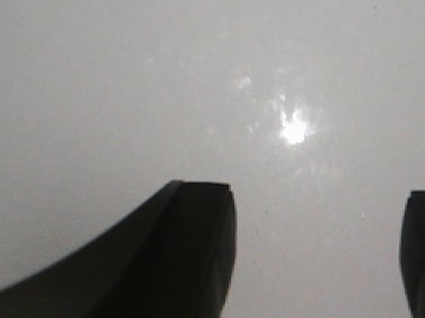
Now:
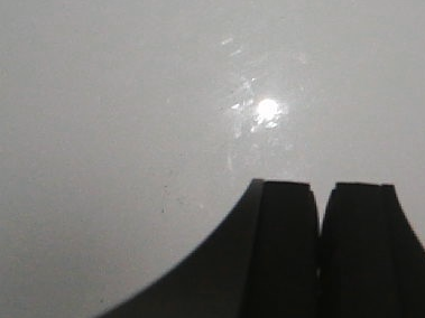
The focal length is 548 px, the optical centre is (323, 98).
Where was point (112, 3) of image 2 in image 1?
[149, 122]
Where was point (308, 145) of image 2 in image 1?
[348, 273]
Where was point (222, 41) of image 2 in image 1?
[257, 160]
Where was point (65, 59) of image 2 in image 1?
[106, 184]
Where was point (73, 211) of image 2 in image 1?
out of view
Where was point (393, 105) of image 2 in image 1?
out of view
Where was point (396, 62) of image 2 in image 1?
out of view
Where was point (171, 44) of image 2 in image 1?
[207, 164]
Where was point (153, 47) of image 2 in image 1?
[190, 168]
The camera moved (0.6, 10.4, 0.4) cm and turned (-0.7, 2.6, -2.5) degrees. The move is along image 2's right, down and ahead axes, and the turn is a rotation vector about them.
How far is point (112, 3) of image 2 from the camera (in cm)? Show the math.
Same point in image 1: (149, 122)
Lens distortion: small
Without the rotation = (149, 122) rotated by (0.7, -2.6, 2.5) degrees = (121, 107)
Parallax in y = 107 - 3 = 104 px
Pixels from centre = 107 - 98 = 9 px
Depth = (focal length * move down - pixels from centre * move ahead) / parallax = (548 * 10.4 - 9 * 0.4) / 104 = (5699.2 - 3.6) / 104 = 5695.6 / 104 = 54.8 cm
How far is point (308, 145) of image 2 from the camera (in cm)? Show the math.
Same point in image 1: (348, 273)
Lens distortion: small
Without the rotation = (348, 273) rotated by (0.7, -2.6, 2.5) degrees = (316, 266)
Parallax in y = 266 - 145 = 121 px
Pixels from centre = 266 - 98 = 168 px
Depth = (focal length * move down - pixels from centre * move ahead) / parallax = (548 * 10.4 - 168 * 0.4) / 121 = (5699.2 - 67.2) / 121 = 5632 / 121 = 46.5 cm
